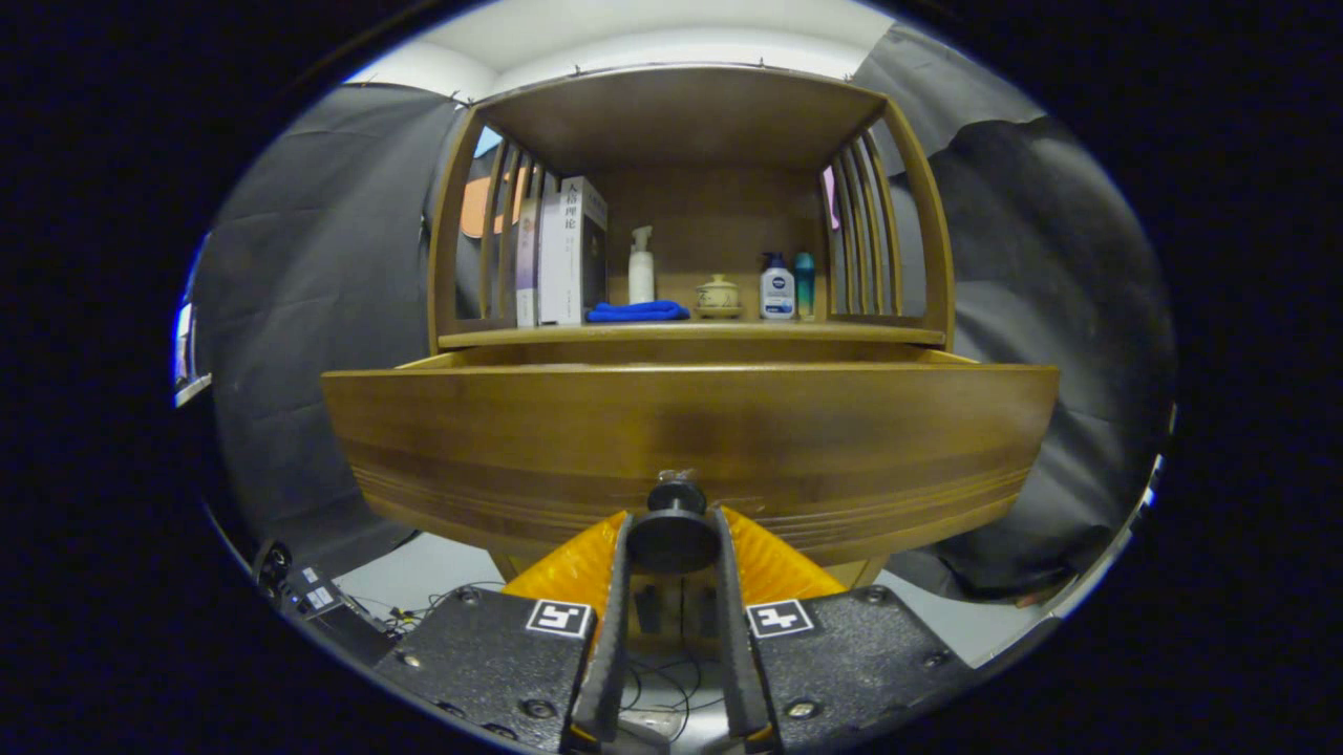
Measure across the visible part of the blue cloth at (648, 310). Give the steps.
Physical size ≈ 14.5 cm
Endpoints: (588, 312), (687, 310)
Size in the image = √((687 − 588)² + (312 − 310)²) = 99 px
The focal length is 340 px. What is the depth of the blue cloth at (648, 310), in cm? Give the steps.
Distance from the camera = focal length × physical size / size in the image = 340 × 14.5 / 99 = 49.8 cm
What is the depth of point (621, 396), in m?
0.140
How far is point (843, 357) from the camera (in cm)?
30.5
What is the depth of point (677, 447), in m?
0.144
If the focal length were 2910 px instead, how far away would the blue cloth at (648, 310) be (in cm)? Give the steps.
Distance from the camera = focal length × physical size / size in the image = 2910 × 14.5 / 99 = 426.2 cm
